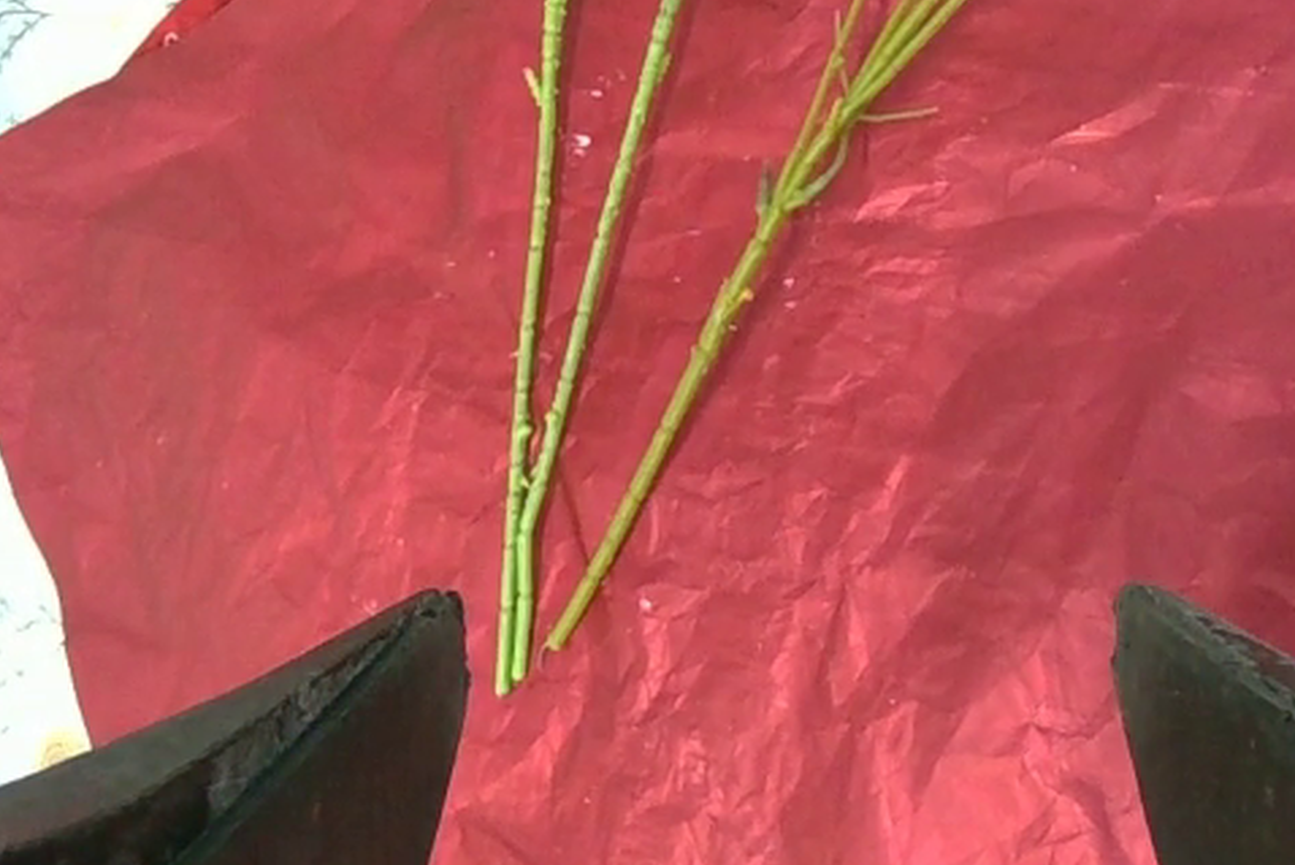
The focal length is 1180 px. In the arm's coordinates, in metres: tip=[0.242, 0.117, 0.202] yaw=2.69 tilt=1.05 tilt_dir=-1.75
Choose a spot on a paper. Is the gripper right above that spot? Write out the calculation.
Paper: at (1122, 359)
Going straight down, the gripper lands at: (1101, 605)
Gap right in the picture ~ 0.008 m
Gap up in the picture ~ 0.068 m
Picture right, in the arm's axes = (cos(yaw), sin(yaw)) = (cos(2.69), sin(2.69)) = (-0.900, 0.436)
Picture up, in the arm's axes = (-sin(yaw), cos(yaw)) = (-0.436, -0.900)
Move = gap right * picture right + gap up * picture up = 0.008 * (-0.900, 0.436) + 0.068 * (-0.436, -0.900) = (-0.037, -0.058) m
Target = tip + move = (0.242, 0.117) + (-0.037, -0.058) = (0.205, 0.059) m
Distance to move = sqrt((-0.037)**2 + (-0.058)**2) = 0.069 m
Lined up (within 0.02 m)? 0.069 >= 0.02, so no
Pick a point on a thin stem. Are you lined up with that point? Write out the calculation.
Thin stem: at (524, 535)
Going straight down, the gripper lands at: (1101, 605)
Gap right in the picture ~ -0.191 m
Gap up in the picture ~ 0.025 m
Picture right, in the arm's axes = (cos(yaw), sin(yaw)) = (cos(2.69), sin(2.69)) = (-0.900, 0.436)
Picture up, in the arm's axes = (-sin(yaw), cos(yaw)) = (-0.436, -0.900)
Move = gap right * picture right + gap up * picture up = -0.191 * (-0.900, 0.436) + 0.025 * (-0.436, -0.900) = (0.161, -0.106) m
Target = tip + move = (0.242, 0.117) + (0.161, -0.106) = (0.403, 0.011) m
Distance to move = sqrt(0.161**2 + (-0.106)**2) = 0.193 m
Lined up (within 0.02 m)? 0.193 >= 0.02, so no
